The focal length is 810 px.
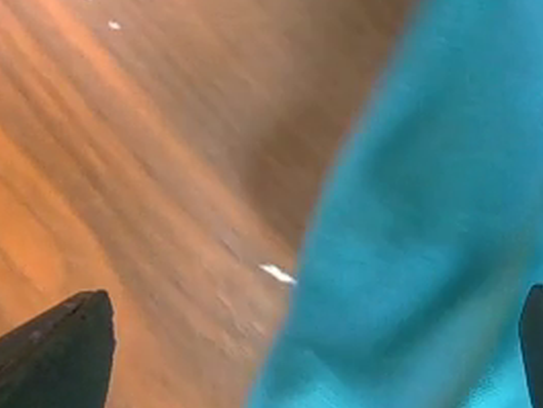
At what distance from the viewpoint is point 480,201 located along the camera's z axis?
17.6 cm

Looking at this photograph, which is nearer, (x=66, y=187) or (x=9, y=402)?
(x=9, y=402)

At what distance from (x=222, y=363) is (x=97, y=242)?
4.6 cm

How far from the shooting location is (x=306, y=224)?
0.198 meters

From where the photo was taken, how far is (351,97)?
0.186 meters

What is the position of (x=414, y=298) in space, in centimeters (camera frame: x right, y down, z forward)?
(3.3, 2.2, 18.3)

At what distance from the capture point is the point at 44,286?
0.227 m

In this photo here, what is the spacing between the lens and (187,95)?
0.199m

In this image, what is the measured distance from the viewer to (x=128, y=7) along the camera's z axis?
19.7 centimetres

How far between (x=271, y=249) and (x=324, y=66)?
0.048 m

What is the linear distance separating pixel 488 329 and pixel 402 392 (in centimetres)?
2.5

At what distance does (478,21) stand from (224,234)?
8.1 cm

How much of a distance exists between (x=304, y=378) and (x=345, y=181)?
4.7 centimetres

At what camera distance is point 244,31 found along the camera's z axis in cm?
19.0

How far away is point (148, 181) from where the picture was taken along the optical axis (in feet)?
0.683

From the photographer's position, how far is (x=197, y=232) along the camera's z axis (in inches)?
8.17

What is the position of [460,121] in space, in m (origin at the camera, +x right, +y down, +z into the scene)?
(0.041, -0.018, 0.174)

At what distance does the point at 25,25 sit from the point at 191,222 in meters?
0.065

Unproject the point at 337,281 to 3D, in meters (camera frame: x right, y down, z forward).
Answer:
(0.015, 0.018, 0.188)
